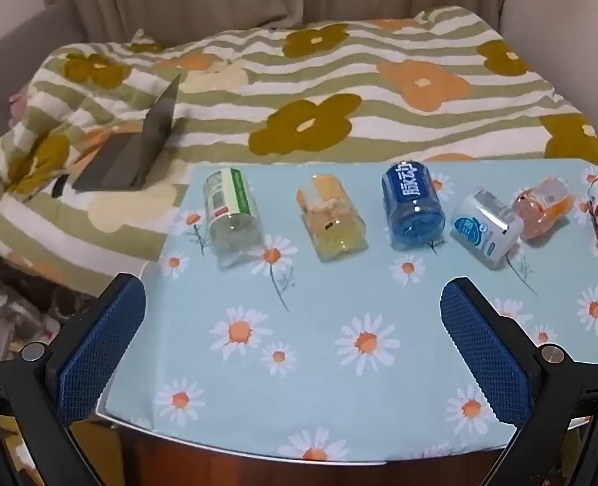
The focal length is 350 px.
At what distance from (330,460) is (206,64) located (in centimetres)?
123.2

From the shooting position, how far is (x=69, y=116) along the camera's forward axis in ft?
2.978

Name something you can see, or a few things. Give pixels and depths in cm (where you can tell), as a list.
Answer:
- orange cup [544, 208]: 34.3 cm
- daisy-print table [326, 376]: 33.2 cm
- green-labelled cup [230, 209]: 39.4 cm
- open laptop [138, 148]
- blue cup [413, 197]: 37.4 cm
- white cup [486, 229]: 35.1 cm

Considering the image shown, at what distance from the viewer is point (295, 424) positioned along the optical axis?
0.998ft

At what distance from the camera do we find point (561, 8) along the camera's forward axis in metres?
0.768

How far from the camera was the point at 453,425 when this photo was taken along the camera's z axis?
0.280m

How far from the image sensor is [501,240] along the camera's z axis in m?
0.340

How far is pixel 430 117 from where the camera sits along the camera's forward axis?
0.839 meters

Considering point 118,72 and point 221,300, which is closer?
point 221,300

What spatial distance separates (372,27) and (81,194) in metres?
1.202

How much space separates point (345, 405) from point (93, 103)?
115.3 cm

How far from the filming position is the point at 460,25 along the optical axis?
1.110 metres

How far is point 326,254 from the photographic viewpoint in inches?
16.20

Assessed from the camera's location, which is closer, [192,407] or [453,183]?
[192,407]

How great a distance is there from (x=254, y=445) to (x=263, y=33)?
1434 millimetres

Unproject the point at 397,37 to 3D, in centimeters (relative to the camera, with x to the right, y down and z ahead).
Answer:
(38.7, -77.4, 114.0)

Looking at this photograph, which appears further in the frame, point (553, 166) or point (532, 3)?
point (532, 3)

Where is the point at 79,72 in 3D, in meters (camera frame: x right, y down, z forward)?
(-0.765, -0.550, 0.926)
